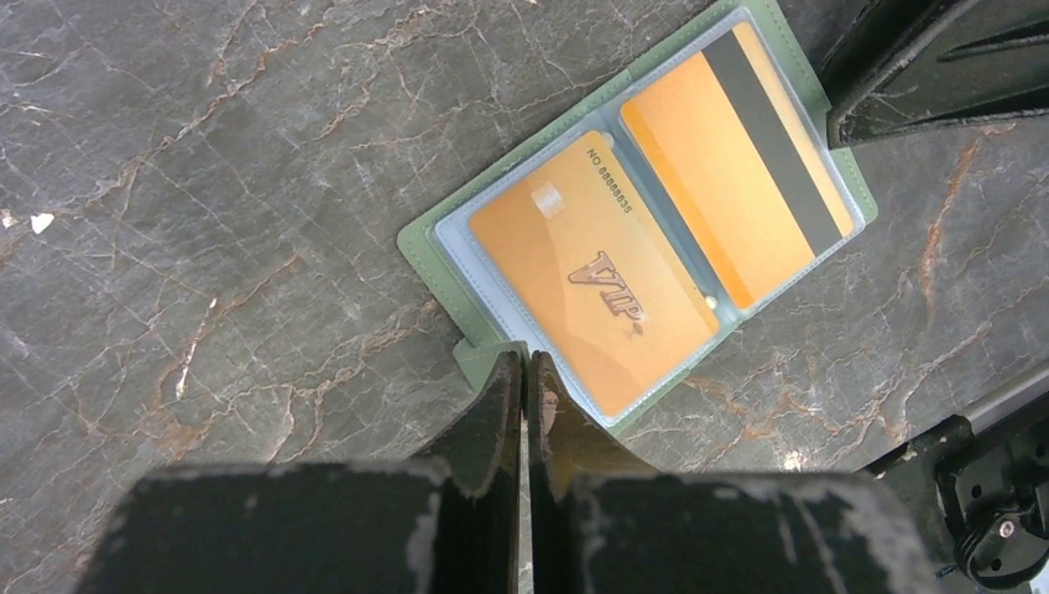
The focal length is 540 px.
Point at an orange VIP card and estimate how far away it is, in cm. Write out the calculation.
Pixel: (569, 235)
Endpoints: (530, 173), (672, 370)
Size in pixels = sqrt((672 - 530)^2 + (370 - 173)^2) = 243 px
Physical size: about 8.5 cm
Depth = focal length * physical size / size in pixels = 540 * 8.5 / 243 = 18.9 cm
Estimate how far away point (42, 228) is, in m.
0.15
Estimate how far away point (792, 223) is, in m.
0.19
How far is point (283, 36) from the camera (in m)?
0.16
